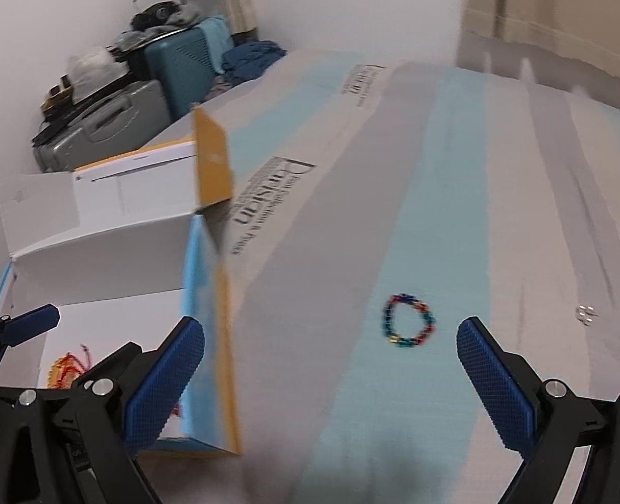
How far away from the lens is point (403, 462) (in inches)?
9.37

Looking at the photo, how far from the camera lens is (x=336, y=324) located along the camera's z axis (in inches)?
13.79

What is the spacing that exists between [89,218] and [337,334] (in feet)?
1.761

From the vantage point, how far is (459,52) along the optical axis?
85.3cm

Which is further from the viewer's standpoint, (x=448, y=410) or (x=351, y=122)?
(x=351, y=122)

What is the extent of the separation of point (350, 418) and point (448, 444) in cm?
10.1

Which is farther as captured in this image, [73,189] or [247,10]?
[247,10]

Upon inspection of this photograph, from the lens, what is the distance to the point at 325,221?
0.471 meters

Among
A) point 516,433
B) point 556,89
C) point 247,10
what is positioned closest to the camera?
point 516,433

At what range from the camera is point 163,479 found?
0.239 m

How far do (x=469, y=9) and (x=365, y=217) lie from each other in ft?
2.658

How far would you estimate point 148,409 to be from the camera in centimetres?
7.1

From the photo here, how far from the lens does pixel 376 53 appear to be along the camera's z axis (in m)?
0.983

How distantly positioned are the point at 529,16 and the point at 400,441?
1.109 meters

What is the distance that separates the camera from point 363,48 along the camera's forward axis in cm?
98.7

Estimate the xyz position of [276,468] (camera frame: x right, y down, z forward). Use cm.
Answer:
(-3.6, 20.7, 24.8)

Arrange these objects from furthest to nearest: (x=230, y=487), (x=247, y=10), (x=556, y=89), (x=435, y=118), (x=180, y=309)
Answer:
1. (x=247, y=10)
2. (x=556, y=89)
3. (x=435, y=118)
4. (x=180, y=309)
5. (x=230, y=487)

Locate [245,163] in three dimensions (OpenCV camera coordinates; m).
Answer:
(-0.135, -0.181, 0.623)

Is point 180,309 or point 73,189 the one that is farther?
point 73,189

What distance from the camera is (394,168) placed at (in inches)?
21.86

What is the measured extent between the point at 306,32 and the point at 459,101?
68.6 cm

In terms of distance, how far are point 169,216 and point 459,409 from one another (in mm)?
366

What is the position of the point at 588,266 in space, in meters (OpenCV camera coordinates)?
(0.422, 0.030, 0.342)
